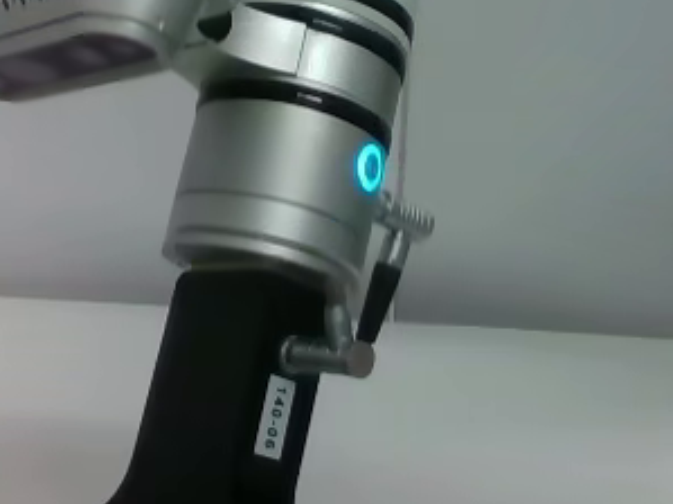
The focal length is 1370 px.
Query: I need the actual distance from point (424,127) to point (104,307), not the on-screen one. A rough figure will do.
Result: approx 20 cm
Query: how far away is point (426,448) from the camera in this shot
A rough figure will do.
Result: About 60 cm.
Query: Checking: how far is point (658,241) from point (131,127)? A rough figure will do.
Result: It comes to 30 cm.
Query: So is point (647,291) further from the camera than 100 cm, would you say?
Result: Nope
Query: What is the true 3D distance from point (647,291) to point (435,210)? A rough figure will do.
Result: Roughly 13 cm.
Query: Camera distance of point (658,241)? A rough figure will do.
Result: Around 76 cm.
